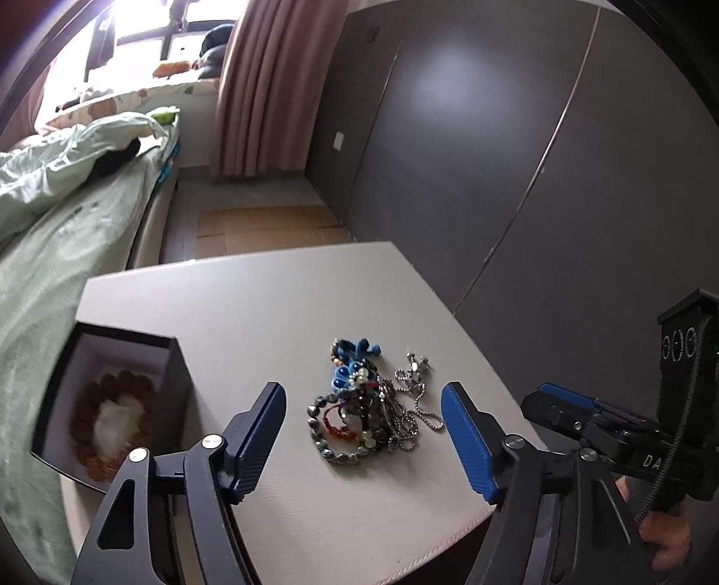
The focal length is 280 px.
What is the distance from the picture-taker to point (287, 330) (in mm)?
256

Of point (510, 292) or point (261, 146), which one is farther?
point (261, 146)

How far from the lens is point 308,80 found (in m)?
1.105

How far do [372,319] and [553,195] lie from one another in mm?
492

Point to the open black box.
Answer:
(113, 401)

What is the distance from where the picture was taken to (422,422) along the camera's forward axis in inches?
8.83

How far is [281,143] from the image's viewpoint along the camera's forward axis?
1.350m

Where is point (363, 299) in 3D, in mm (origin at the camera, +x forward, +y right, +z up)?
(312, 3, 16)

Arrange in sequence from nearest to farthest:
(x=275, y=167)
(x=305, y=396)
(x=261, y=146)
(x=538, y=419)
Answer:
(x=538, y=419) → (x=305, y=396) → (x=261, y=146) → (x=275, y=167)

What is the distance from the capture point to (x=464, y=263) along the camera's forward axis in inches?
27.69

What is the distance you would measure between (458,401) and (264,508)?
0.150 meters

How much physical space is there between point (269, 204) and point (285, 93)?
65.8 cm

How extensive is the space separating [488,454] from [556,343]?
1.905 ft

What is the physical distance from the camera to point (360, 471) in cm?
18.2

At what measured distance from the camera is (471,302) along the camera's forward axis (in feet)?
2.314

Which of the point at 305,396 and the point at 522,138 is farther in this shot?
the point at 522,138

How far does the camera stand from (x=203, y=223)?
1055mm

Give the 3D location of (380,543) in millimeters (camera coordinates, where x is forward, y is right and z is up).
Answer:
(143, 13, -159)
